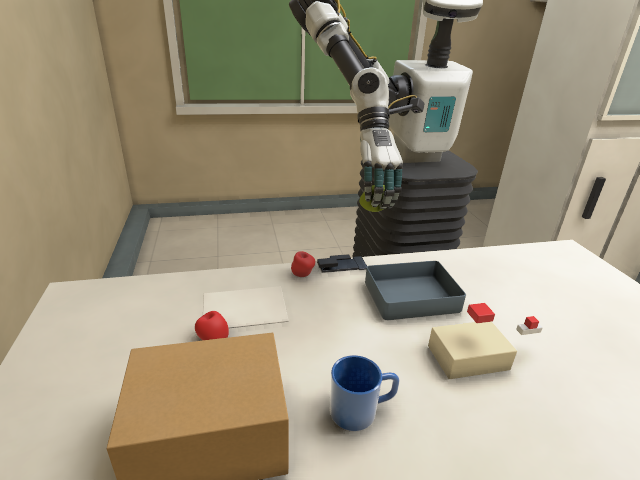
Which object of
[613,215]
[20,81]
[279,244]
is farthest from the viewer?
[279,244]

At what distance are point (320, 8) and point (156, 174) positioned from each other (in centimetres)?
236.2

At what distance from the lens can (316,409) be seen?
2.280 feet

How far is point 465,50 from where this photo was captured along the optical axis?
9.946 feet

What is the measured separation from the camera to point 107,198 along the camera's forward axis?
243.7cm

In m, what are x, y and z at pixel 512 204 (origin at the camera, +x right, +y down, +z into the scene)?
(1.059, -0.195, 2.277)

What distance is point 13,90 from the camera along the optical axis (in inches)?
56.37

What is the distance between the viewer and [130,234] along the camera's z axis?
266.2 cm

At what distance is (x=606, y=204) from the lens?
6.440ft

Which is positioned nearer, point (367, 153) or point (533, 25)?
point (367, 153)

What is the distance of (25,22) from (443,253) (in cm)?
173.5

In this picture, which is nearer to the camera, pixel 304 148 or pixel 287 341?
pixel 287 341

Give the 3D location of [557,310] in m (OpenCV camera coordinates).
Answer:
(0.550, 0.163, 0.958)

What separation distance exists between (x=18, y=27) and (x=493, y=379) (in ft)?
6.223

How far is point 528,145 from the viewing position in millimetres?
2125

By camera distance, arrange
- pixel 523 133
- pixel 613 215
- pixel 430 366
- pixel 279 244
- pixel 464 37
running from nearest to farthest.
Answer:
pixel 430 366
pixel 613 215
pixel 523 133
pixel 279 244
pixel 464 37

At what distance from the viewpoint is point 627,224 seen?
6.748 ft

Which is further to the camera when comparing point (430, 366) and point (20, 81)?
point (20, 81)

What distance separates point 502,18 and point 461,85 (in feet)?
7.451

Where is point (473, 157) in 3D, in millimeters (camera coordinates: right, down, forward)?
(1291, -694, 3481)

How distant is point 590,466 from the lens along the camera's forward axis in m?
0.625

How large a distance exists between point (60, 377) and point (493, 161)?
353.6 centimetres

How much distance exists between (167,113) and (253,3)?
90.3 cm
